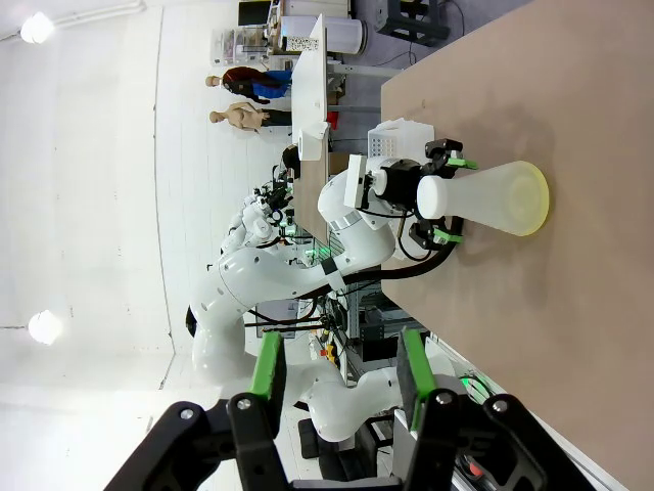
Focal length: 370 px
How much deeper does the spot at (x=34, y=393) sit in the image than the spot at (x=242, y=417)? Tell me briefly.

I'd say 2.84 m.

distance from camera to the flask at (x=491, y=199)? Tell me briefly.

Maybe 0.41 m.

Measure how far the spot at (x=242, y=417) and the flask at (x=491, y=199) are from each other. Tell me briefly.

That's roughly 0.40 m.

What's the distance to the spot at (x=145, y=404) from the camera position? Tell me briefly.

Close to 3.25 m.

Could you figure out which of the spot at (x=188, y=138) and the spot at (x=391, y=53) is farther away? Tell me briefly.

The more distant is the spot at (x=188, y=138).

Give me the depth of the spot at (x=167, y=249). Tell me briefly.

Estimated at 4.16 m.

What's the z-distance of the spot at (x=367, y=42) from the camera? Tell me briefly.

3.19 m or so.

